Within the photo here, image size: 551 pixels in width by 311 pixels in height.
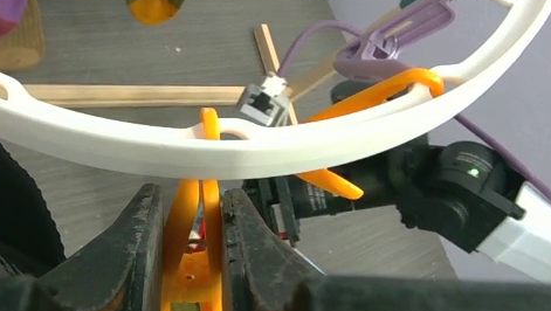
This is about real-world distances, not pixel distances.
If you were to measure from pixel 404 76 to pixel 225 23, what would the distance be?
28.94 inches

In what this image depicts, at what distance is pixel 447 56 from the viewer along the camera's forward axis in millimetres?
898

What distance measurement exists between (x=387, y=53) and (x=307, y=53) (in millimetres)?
755

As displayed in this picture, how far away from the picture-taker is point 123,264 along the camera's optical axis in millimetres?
83

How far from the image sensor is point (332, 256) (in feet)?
2.560

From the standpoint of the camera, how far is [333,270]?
2.530 ft

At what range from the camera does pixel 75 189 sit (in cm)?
57.5

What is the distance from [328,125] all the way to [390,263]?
762mm

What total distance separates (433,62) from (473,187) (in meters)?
0.556

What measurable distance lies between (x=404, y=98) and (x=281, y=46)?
2.583 ft

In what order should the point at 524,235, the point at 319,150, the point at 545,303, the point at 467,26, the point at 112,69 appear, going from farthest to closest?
the point at 467,26 → the point at 112,69 → the point at 524,235 → the point at 319,150 → the point at 545,303

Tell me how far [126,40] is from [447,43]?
0.536 metres

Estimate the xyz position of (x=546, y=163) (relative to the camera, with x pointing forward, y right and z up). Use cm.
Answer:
(81.6, 39.6, -1.0)

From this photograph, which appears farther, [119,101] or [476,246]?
[119,101]

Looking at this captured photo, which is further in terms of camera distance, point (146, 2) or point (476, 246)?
point (146, 2)

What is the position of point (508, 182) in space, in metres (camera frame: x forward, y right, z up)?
(0.427, 0.179, -0.021)

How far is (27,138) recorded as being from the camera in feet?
0.354

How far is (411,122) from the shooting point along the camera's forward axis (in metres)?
0.134

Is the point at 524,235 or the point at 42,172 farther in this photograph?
the point at 42,172

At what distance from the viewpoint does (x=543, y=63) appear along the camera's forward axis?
2.613ft

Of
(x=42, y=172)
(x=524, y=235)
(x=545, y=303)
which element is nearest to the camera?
(x=545, y=303)

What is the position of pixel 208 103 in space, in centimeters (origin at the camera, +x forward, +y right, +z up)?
(74.2, -10.0, 7.7)

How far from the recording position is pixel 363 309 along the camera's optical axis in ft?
0.113
